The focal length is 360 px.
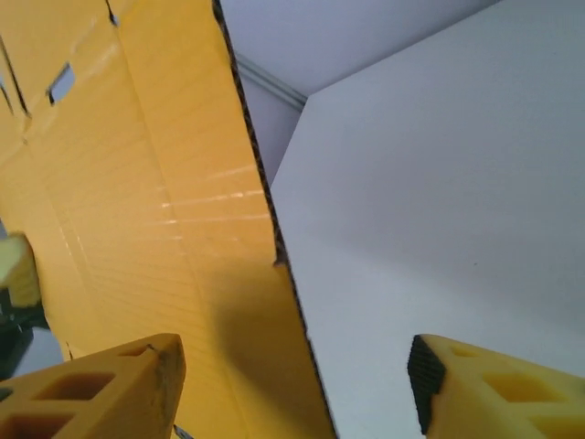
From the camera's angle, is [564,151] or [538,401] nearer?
[538,401]

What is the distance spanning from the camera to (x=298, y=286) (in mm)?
570

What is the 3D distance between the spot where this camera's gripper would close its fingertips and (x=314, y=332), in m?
0.409

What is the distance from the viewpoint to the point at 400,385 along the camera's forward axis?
1.103 ft

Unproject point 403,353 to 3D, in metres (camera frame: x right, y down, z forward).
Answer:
(0.107, 0.131, 0.347)

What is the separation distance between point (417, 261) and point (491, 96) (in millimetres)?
193

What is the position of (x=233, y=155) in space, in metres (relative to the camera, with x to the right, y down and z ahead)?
(-0.014, -0.014, 0.081)

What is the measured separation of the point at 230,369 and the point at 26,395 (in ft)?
0.181

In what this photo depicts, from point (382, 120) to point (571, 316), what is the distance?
1.245ft

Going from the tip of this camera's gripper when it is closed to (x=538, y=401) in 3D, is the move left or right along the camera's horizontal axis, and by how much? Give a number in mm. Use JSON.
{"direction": "right", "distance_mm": 44}

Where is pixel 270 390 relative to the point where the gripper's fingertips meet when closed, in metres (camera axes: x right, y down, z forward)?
(-0.008, 0.011, 0.003)

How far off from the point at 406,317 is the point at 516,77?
26.9 centimetres

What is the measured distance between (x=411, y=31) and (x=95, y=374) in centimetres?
61.4

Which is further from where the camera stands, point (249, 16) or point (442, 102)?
point (249, 16)

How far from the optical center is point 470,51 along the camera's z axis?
435 millimetres

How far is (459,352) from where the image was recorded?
0.080m

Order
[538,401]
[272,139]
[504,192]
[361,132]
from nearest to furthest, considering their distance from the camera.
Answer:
[538,401], [504,192], [361,132], [272,139]

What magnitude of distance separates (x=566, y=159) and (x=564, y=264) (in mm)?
89

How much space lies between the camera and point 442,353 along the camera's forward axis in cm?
8.0

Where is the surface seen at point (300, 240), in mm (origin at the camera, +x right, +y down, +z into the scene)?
(10, 38, 625)

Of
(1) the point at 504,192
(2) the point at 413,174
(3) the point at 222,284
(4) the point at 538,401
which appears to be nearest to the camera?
(4) the point at 538,401

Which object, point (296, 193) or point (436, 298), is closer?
point (436, 298)

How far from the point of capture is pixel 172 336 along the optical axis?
9.3 cm

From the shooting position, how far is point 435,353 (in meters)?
0.081

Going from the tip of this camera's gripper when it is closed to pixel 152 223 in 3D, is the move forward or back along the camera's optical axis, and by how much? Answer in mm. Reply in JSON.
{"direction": "forward", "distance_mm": 24}

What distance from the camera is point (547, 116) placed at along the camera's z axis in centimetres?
31.4

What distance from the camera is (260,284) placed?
87 millimetres
